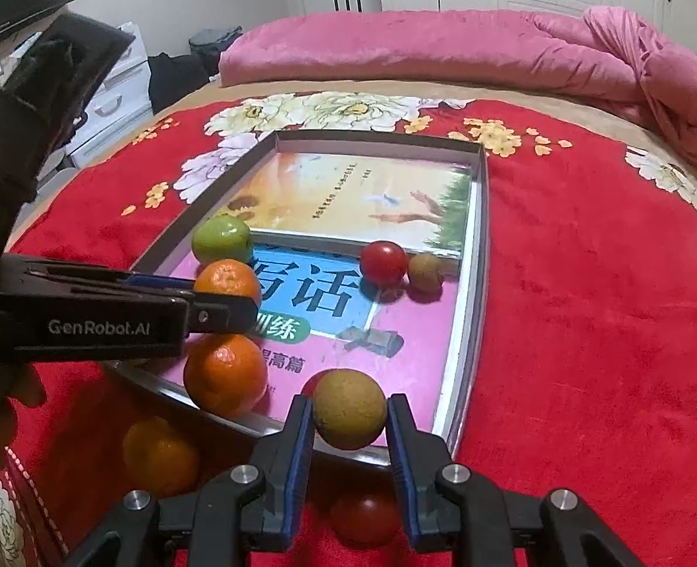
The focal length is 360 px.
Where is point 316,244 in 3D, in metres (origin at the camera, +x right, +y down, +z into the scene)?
(-0.022, -0.028, 0.253)

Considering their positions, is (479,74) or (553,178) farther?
(479,74)

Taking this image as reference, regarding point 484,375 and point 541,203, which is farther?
point 541,203

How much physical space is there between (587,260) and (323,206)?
0.209m

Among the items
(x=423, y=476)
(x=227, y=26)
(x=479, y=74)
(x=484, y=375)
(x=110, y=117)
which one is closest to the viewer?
(x=423, y=476)

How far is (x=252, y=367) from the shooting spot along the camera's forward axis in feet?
0.520

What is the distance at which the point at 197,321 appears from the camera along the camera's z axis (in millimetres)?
144

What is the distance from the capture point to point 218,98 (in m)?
0.670

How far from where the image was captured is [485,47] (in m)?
0.544

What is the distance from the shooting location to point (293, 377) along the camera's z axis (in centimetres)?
18.6

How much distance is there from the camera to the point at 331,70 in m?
0.637

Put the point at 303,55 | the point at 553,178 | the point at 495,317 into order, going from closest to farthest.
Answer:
the point at 495,317 < the point at 553,178 < the point at 303,55

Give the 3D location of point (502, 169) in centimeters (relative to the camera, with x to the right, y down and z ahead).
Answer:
(14.9, -11.4, 31.8)

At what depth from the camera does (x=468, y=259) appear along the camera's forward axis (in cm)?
22.9

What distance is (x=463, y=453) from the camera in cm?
14.6

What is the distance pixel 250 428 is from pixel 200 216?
211 millimetres

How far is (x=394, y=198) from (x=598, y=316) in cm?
18.0

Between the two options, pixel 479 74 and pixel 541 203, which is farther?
pixel 479 74

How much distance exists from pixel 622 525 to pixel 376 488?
0.123 meters

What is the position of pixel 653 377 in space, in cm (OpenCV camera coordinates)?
(18.4, 5.2, 15.2)

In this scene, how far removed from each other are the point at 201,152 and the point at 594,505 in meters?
0.500

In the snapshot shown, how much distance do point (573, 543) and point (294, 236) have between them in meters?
0.239

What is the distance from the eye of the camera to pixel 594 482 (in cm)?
12.2
